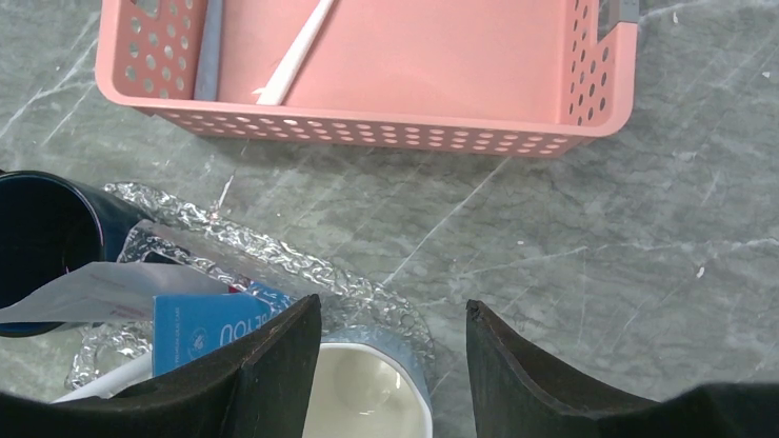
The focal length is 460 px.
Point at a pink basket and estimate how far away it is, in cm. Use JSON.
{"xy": [476, 76], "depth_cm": 33.0}
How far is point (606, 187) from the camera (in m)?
0.326
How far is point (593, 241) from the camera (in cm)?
32.4
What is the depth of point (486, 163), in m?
0.329
